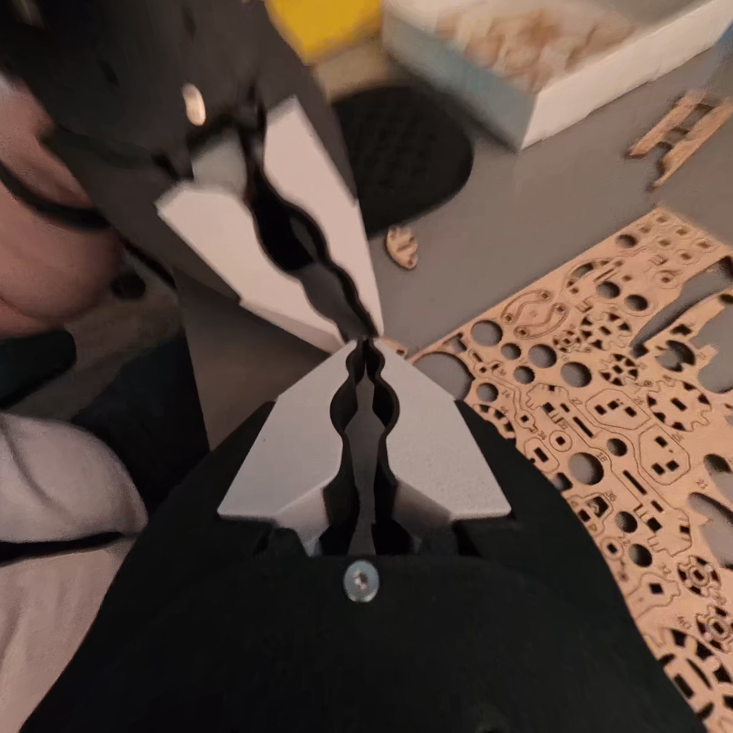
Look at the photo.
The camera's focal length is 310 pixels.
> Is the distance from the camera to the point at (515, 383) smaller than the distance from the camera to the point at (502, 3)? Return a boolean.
True
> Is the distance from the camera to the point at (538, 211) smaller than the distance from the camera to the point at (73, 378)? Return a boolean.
True
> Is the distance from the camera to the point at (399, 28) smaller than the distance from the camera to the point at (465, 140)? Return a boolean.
False
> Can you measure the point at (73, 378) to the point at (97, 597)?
1.240 m
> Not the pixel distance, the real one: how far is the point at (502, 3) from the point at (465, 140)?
0.206 m
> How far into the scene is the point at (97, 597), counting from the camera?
0.199 m
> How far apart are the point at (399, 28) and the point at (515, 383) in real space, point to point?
0.301 m
